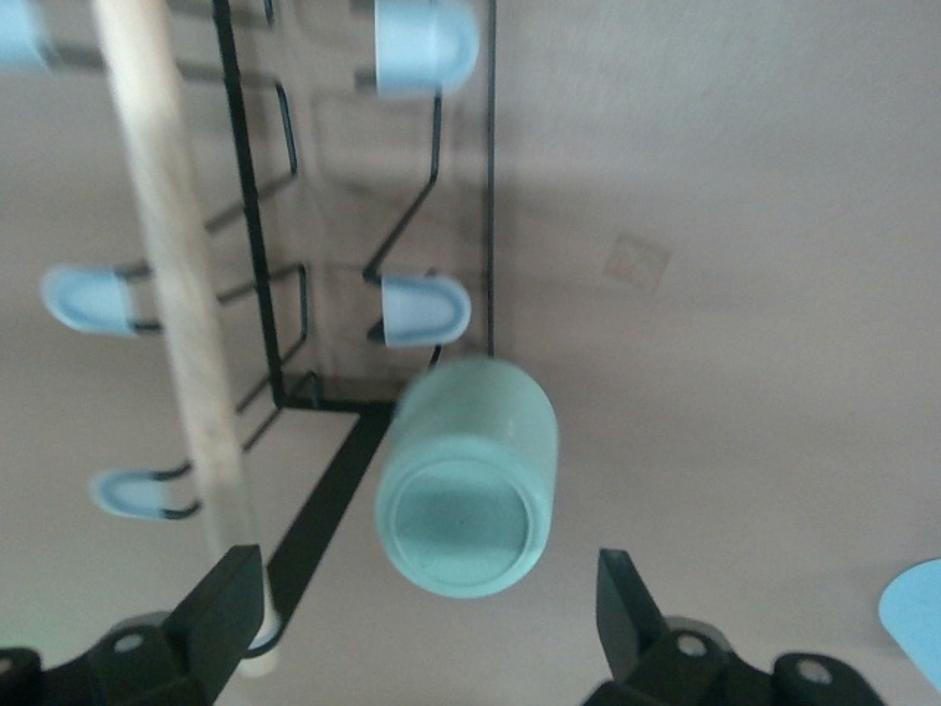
[request] my fingertips and the light blue cup at (468, 474), less than 0.5 in apart? Reply YES or NO.
[reply] NO.
